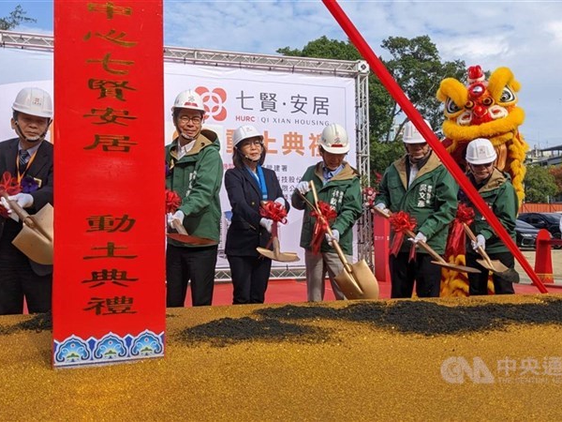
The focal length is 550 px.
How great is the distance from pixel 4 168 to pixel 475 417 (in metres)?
2.63

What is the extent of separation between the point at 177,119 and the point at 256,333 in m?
1.93

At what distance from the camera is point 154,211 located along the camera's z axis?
6.17 ft

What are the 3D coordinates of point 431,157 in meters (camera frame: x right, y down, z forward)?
(1.09, -0.39, 3.99)

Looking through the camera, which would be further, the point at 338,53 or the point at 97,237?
the point at 338,53

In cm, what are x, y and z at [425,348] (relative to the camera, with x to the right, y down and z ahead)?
(53, 50, 201)

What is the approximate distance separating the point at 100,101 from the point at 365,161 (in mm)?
6187

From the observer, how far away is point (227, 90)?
23.5 ft

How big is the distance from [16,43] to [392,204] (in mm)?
4945

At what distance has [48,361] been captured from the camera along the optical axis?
1761mm

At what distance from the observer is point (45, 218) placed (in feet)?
8.72

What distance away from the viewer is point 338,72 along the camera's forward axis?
25.3 ft

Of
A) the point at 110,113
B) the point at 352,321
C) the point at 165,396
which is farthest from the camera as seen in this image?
the point at 352,321

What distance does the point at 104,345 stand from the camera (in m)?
1.79

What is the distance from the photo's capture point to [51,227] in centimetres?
264

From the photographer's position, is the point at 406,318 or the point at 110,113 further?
the point at 406,318

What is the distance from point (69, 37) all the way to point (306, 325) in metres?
1.37

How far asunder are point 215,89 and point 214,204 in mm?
3951

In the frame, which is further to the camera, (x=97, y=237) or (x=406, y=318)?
(x=406, y=318)

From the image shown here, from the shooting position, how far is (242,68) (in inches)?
286

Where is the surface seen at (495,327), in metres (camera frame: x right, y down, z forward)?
(0.90, 0.49, 2.32)

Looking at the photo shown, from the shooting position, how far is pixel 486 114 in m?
5.44

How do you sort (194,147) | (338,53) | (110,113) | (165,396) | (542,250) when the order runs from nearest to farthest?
(165,396) → (110,113) → (194,147) → (542,250) → (338,53)
